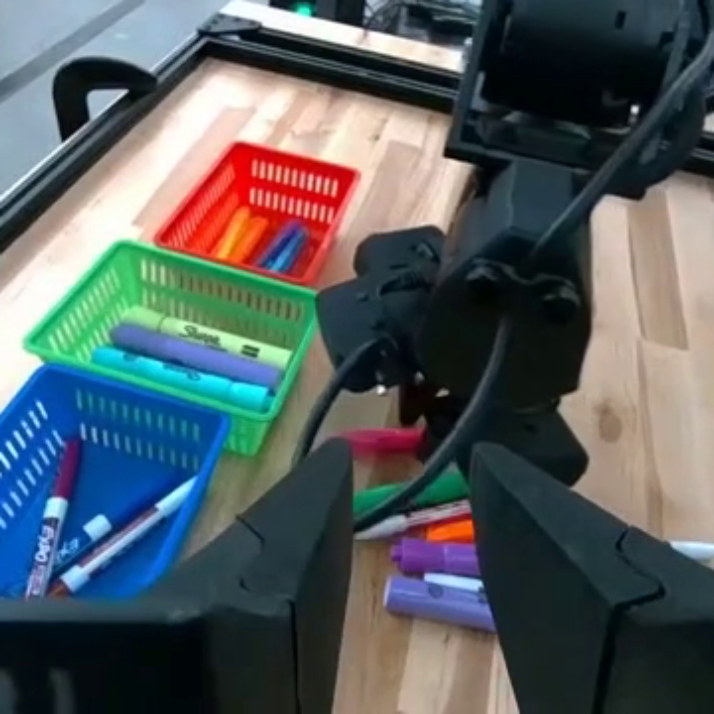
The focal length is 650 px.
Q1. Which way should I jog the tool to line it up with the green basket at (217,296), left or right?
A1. left

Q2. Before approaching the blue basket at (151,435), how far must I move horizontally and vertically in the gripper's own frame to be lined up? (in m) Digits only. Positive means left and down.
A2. (+0.133, +0.109)

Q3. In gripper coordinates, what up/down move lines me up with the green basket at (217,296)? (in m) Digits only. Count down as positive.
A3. +0.052

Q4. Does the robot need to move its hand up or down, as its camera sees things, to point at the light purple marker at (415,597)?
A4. down

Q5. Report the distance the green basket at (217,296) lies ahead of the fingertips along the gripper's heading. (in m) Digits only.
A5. 0.331

